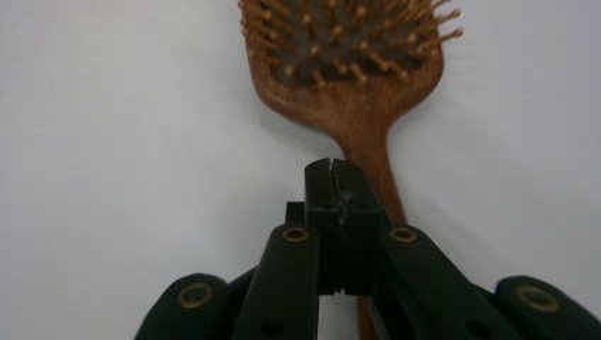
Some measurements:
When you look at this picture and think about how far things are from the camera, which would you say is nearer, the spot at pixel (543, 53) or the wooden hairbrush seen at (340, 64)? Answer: wooden hairbrush seen at (340, 64)
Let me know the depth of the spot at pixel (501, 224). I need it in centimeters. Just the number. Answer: 12.7
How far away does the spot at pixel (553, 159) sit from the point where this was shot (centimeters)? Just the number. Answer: 13.3
